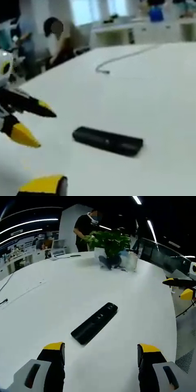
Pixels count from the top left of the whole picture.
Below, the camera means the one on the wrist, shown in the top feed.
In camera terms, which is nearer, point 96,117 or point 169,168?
point 169,168

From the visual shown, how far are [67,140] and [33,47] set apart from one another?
2706 millimetres

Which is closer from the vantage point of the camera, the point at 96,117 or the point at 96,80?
the point at 96,117

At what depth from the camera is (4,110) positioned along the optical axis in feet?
0.904

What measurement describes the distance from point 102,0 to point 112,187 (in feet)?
18.538

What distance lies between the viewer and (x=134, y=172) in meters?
0.261

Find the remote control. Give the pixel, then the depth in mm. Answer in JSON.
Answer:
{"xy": [107, 141], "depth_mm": 326}

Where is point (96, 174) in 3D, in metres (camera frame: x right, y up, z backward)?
(-0.007, -0.121, -0.280)

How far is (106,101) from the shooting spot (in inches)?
20.04

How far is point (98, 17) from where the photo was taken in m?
5.140

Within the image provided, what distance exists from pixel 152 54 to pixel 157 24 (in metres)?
1.953

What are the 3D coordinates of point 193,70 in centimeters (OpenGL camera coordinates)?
(31.8, 9.1, -56.0)

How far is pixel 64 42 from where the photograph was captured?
239.0cm

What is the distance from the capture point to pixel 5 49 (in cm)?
177.9

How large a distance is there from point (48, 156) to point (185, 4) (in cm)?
553.8

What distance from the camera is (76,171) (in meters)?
0.296

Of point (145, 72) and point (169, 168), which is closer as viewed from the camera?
point (169, 168)

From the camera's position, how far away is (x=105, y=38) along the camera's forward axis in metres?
3.386
